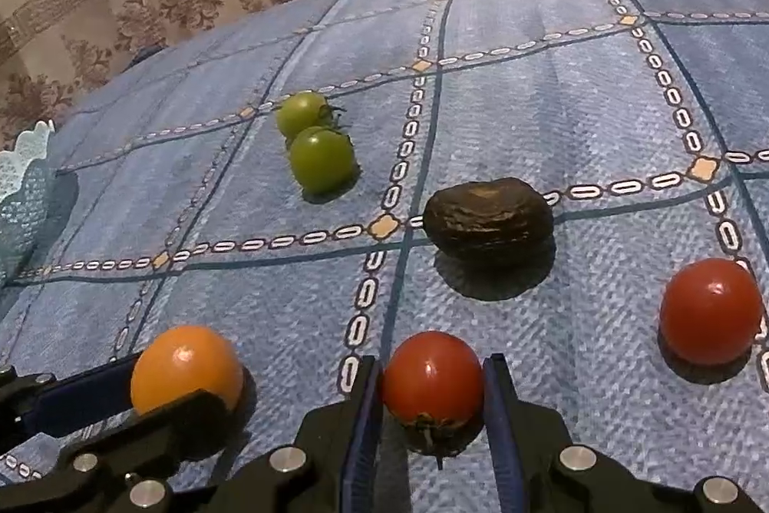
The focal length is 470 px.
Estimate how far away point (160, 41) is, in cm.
61.9
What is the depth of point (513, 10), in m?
0.290
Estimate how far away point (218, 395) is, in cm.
12.8
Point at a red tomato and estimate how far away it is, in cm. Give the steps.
Position in the image: (431, 382)
Edges: (429, 426), (438, 331)
Apparent span = √((438 - 429)² + (426 - 331)²) = 95 px
Actual span ≈ 2.4 cm
Depth = focal length · actual span / apparent span = 470 · 2.4 / 95 = 11.9 cm
